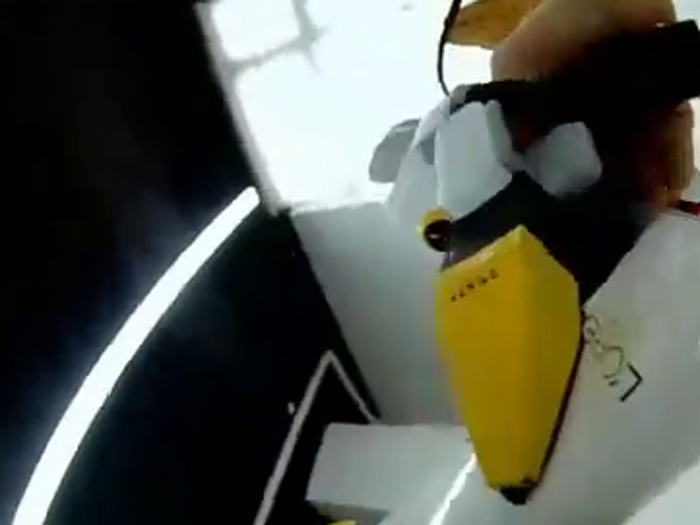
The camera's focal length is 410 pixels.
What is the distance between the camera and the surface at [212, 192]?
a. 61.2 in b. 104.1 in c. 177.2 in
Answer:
b. 104.1 in
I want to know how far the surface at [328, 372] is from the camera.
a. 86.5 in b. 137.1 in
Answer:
b. 137.1 in
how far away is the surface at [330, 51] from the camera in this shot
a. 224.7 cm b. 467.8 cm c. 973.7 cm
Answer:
a. 224.7 cm
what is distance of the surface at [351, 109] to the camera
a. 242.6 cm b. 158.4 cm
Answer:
a. 242.6 cm
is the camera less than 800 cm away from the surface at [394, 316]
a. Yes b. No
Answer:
a. Yes
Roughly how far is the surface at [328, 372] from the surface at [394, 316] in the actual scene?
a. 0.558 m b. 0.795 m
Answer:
b. 0.795 m
